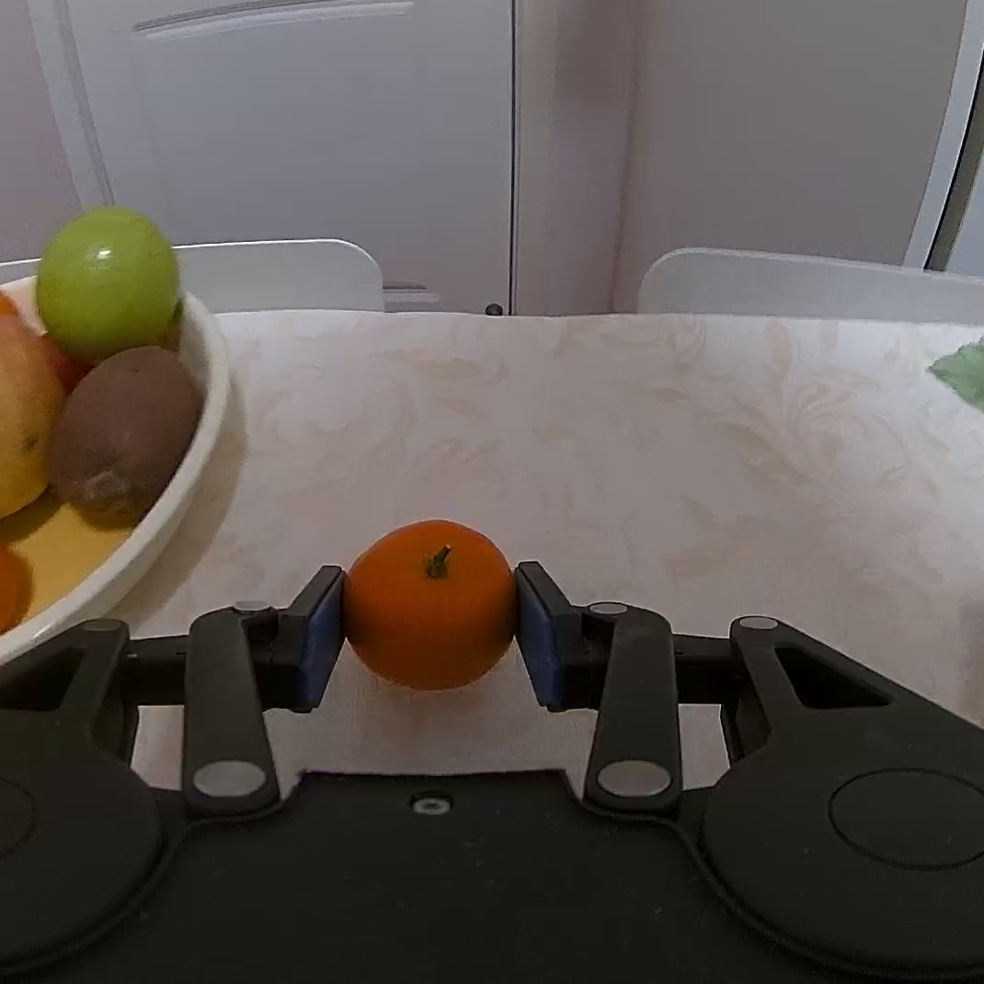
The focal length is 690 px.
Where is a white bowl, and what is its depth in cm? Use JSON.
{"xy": [185, 470], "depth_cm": 17.8}
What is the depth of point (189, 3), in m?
0.917
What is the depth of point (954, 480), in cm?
20.4
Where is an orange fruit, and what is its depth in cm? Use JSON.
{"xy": [430, 603], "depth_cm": 13.0}
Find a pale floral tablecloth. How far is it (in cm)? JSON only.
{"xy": [672, 433], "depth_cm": 22.8}
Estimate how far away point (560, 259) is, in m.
1.225
